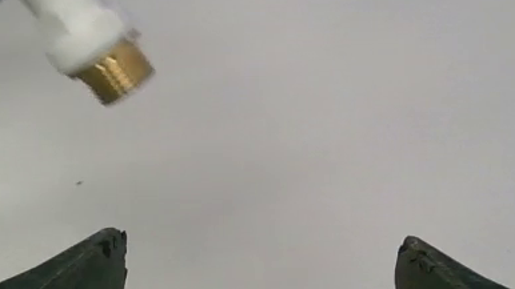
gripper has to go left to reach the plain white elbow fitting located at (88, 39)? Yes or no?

Yes

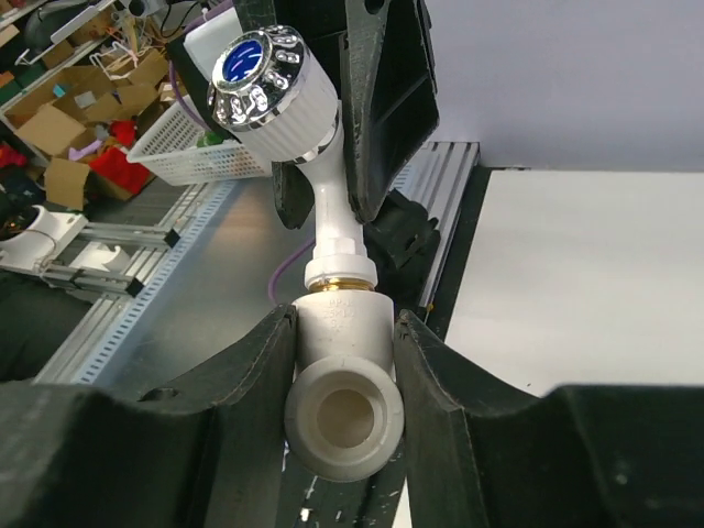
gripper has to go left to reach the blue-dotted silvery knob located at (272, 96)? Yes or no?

Yes

